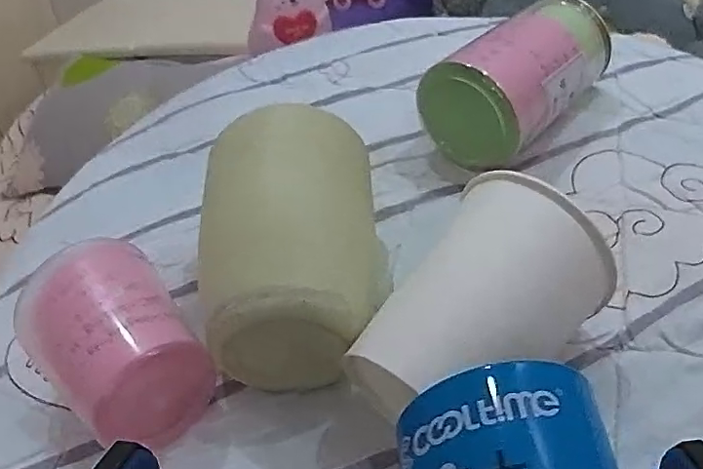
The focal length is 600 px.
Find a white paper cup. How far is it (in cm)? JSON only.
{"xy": [488, 285], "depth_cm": 19.8}
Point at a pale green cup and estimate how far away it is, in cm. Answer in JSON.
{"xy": [288, 246], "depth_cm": 21.2}
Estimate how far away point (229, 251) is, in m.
0.214
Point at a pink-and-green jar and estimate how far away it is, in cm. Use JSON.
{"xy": [512, 80], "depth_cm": 29.7}
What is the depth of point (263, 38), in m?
0.733
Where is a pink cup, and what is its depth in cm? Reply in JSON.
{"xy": [117, 333], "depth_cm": 19.6}
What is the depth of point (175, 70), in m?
1.102
